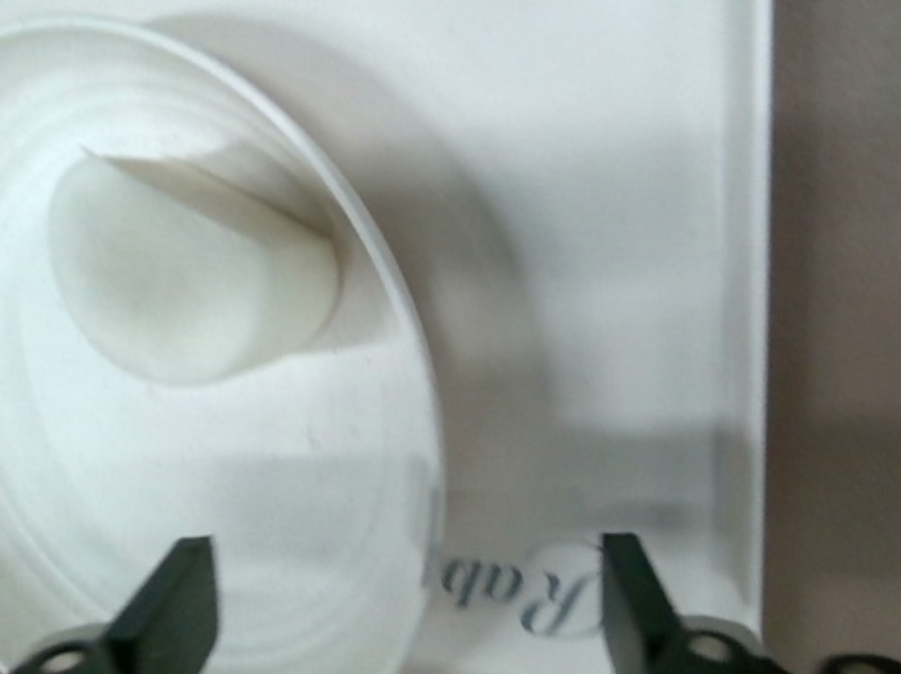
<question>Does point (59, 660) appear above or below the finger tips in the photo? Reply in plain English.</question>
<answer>In the photo, point (59, 660) is below the finger tips.</answer>
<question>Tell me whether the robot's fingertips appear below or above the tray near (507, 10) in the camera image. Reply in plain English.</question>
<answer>The robot's fingertips appear below the tray near (507, 10) in the camera image.</answer>
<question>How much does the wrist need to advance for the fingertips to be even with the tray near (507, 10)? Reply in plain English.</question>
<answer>Looking down the gripper's axis, the fingertips are behind the tray near (507, 10) by 0.6 centimetres.</answer>
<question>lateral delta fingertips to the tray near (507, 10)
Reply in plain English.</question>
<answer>With respect to the gripper tips, the lateral displacement of the tray near (507, 10) is 2.1 centimetres right.</answer>
